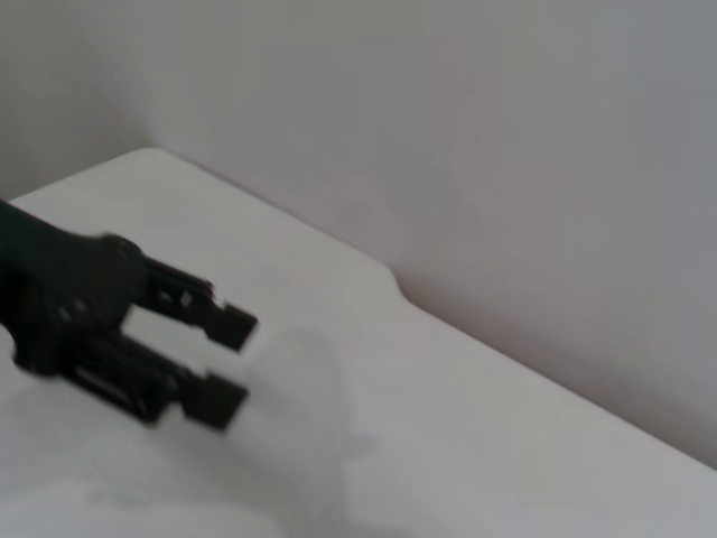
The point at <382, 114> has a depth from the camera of 47.1 cm.
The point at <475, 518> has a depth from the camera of 38.5 cm.
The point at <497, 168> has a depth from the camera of 43.4 cm.
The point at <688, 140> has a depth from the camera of 34.7 cm.
